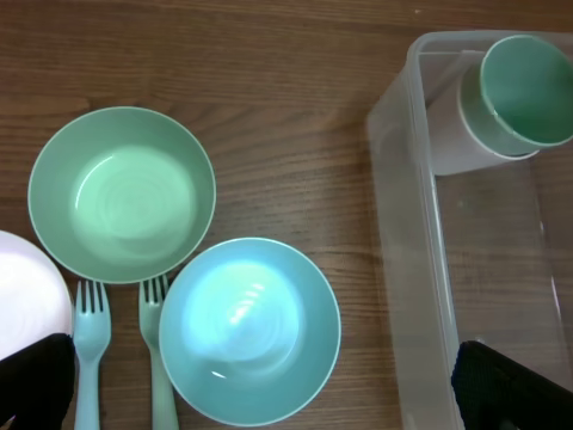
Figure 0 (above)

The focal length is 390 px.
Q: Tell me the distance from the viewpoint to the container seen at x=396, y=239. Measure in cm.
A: 29.9
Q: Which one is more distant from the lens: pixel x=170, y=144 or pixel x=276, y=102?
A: pixel x=276, y=102
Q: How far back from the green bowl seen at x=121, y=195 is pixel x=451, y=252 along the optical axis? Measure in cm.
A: 5.2
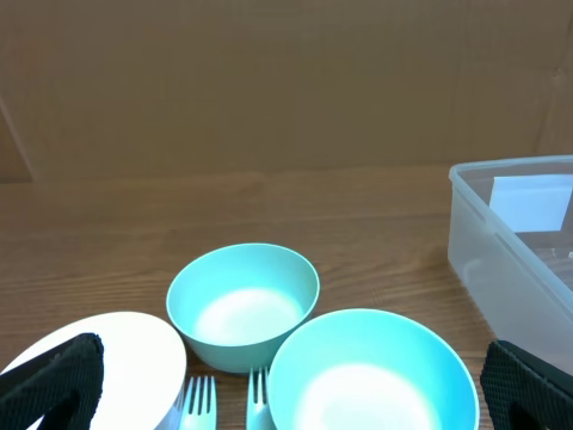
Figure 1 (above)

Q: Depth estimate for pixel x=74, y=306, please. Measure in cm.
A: 37.0
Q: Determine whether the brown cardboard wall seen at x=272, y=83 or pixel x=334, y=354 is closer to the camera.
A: pixel x=334, y=354
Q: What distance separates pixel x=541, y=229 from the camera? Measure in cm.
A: 38.3
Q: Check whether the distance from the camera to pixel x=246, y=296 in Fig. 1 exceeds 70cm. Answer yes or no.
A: No.
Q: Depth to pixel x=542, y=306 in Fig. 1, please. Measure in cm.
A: 22.9
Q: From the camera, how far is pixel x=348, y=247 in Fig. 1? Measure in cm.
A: 42.4
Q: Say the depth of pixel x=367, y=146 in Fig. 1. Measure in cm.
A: 60.0
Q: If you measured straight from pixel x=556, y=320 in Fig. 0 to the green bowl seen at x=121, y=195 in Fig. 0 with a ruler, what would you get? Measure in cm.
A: 38.7
